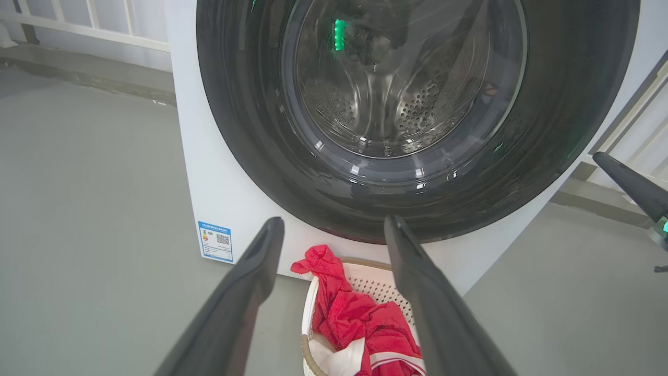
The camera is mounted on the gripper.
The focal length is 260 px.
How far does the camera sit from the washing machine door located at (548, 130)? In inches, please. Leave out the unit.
12.0
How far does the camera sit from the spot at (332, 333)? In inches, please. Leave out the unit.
19.0
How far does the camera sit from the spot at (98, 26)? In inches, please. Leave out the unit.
42.6
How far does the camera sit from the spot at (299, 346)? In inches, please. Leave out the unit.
20.1
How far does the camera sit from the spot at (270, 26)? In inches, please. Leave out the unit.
12.0
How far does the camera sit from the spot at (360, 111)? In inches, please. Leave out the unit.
15.6
